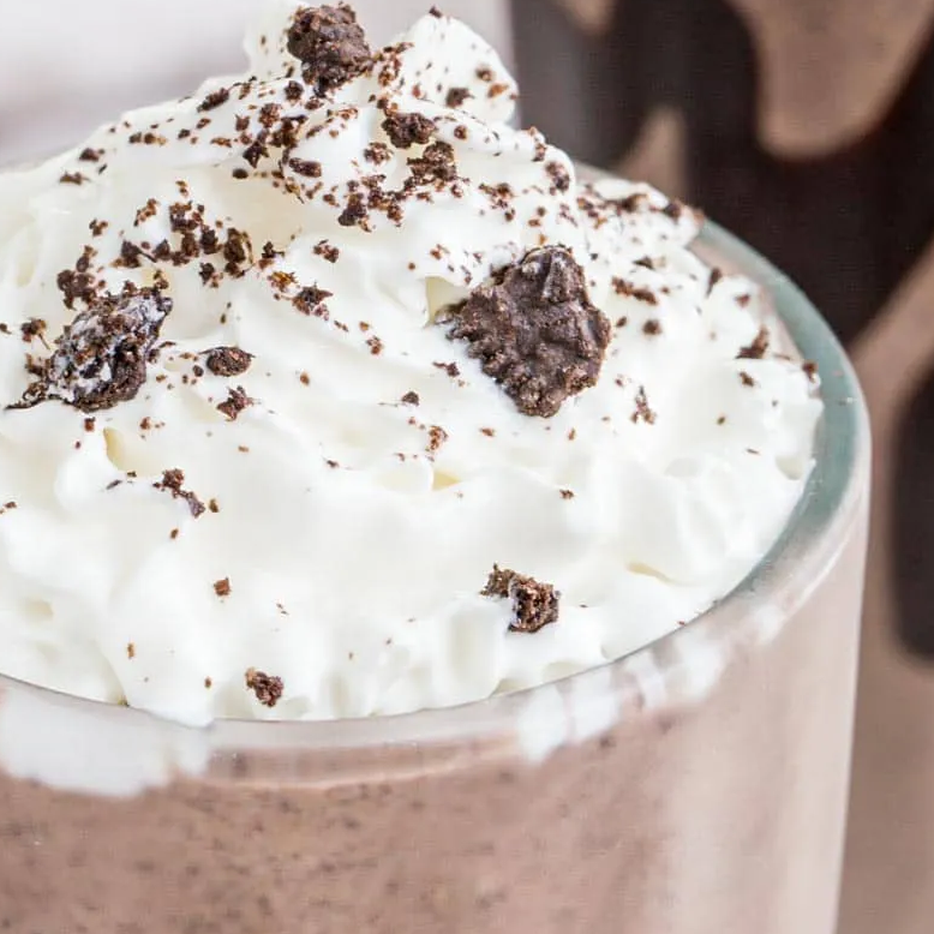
width of the chocolate cookie crumb located at (536, 331)? Roughly is fine. Tell me briefly.
Answer: It measures about 11 mm.
How much distance lies between the whipped cream swirl located at (291, 399) and the chocolate cookie crumb located at (536, 331), point to point? Roughly is fine. Tell me briefly.
Answer: It comes to 18 mm.
How far from the camera would you say the chocolate cookie crumb located at (536, 331) is? Roughly is fine. Tell me briefly.
Answer: Approximately 317 mm.
